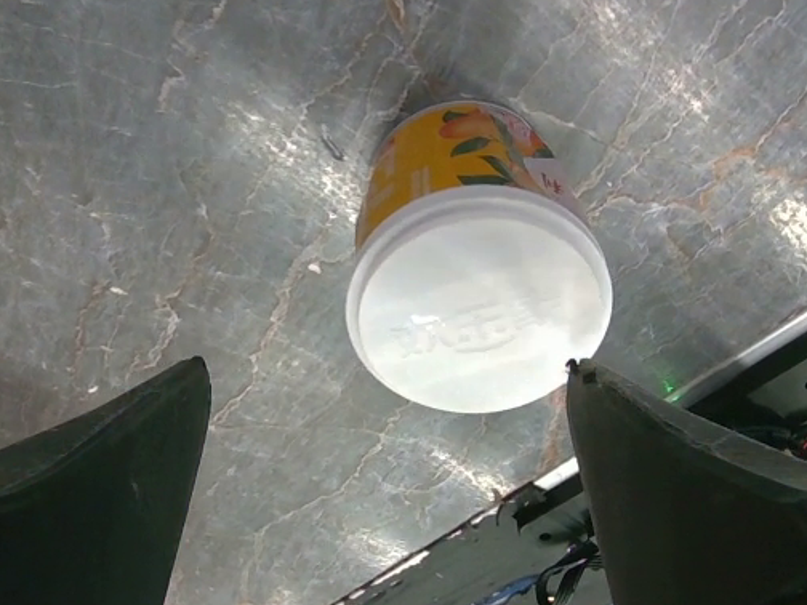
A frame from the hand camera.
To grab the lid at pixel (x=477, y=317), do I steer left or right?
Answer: Right.
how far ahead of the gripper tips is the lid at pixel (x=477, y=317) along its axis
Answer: 1.4cm.
